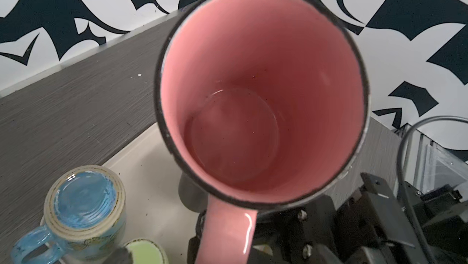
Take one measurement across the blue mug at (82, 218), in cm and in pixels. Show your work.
Physical span ≈ 14.0 cm
Opposite edges: (55, 261), (112, 171)
Span in pixels = √((112 - 55)² + (261 - 171)²) = 107 px
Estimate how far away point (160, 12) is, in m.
0.727
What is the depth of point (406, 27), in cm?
60.4
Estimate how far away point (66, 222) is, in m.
0.267
